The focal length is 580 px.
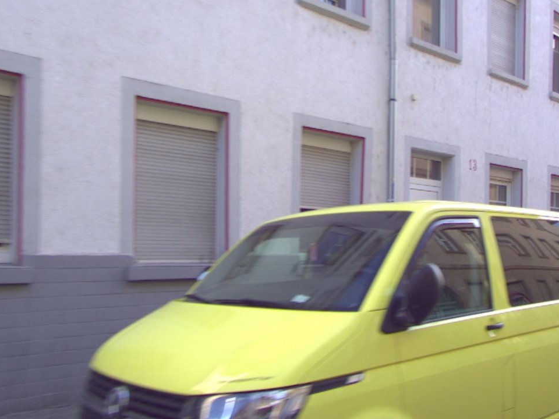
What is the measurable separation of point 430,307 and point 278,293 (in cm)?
122

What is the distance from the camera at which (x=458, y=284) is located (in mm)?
3804

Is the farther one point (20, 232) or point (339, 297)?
point (20, 232)

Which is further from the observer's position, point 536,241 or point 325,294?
point 536,241

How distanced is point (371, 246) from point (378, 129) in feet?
17.2

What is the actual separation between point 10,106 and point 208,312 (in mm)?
3195

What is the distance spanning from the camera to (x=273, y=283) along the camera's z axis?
342 cm

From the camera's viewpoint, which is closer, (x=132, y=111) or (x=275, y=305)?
(x=275, y=305)

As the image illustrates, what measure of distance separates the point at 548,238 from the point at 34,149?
4.29 m

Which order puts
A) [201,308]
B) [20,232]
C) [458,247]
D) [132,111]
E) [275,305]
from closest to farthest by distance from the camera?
[275,305] → [201,308] → [458,247] → [20,232] → [132,111]

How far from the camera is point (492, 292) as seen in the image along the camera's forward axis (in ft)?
11.5

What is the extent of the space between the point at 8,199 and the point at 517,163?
8590 mm

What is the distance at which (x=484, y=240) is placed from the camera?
358cm

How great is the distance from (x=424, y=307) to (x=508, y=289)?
0.54 meters

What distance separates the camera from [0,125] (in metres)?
5.21

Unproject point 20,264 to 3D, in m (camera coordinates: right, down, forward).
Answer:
(-2.26, 0.47, 5.06)

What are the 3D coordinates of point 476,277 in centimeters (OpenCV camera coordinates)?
(126, 42, 365)

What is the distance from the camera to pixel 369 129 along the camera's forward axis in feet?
26.1

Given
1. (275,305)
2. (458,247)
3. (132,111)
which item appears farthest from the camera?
(132,111)

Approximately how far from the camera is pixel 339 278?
3.12 m

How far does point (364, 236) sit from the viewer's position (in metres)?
3.17

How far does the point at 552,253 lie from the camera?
426cm

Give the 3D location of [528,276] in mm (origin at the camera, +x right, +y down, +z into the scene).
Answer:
(1746, 455, 3993)
